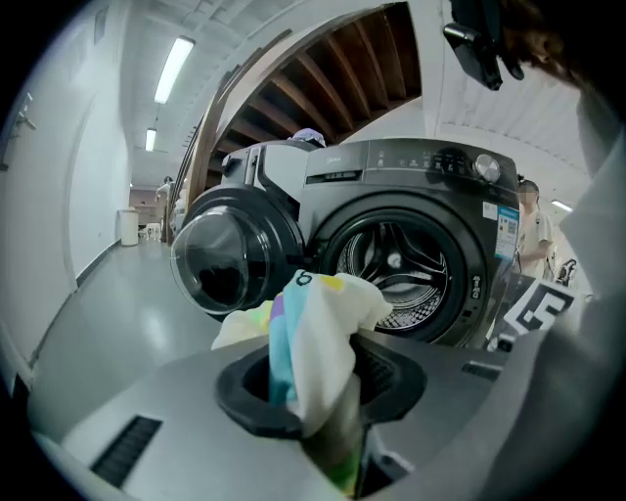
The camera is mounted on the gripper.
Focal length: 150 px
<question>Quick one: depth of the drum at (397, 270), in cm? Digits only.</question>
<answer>71</answer>
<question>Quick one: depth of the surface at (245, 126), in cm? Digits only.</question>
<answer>113</answer>
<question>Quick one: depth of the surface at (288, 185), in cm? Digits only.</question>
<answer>67</answer>
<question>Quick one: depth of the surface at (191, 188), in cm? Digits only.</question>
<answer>110</answer>
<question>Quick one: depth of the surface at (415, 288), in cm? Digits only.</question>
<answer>66</answer>
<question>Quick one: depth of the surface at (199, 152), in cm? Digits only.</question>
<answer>105</answer>
